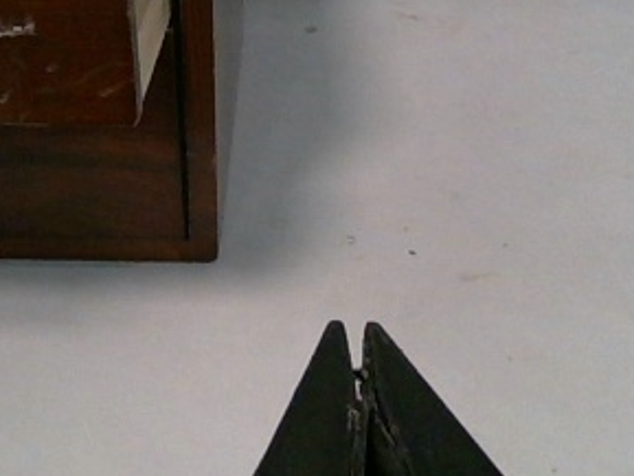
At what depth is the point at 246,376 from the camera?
345 millimetres

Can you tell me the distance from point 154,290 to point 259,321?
0.161 feet

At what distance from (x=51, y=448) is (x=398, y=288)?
0.161 meters

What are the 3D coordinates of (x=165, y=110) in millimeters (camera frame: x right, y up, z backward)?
(-61, 51, -344)

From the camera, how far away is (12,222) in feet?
1.230

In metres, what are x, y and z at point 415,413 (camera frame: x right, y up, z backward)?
(0.009, -0.016, -0.086)

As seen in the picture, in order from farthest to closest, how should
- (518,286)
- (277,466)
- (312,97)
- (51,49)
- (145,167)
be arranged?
1. (312,97)
2. (518,286)
3. (145,167)
4. (51,49)
5. (277,466)

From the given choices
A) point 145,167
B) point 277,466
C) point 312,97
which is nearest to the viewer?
point 277,466

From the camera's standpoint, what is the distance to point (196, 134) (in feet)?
1.156

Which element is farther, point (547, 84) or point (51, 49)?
point (547, 84)

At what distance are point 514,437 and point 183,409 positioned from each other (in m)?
0.122

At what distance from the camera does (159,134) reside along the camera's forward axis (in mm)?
350

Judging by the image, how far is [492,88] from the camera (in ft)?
1.798

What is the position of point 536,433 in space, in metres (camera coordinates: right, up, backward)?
(0.079, -0.070, -0.333)

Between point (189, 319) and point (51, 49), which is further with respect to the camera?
point (189, 319)

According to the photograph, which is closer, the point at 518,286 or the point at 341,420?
the point at 341,420

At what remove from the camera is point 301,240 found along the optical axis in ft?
1.363

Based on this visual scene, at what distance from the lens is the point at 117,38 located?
242mm

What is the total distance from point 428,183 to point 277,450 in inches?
15.37

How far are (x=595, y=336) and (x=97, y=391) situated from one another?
0.204 meters

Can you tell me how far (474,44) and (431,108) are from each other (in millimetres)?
97

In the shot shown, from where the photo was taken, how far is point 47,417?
0.323 m

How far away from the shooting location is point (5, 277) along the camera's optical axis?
380 millimetres
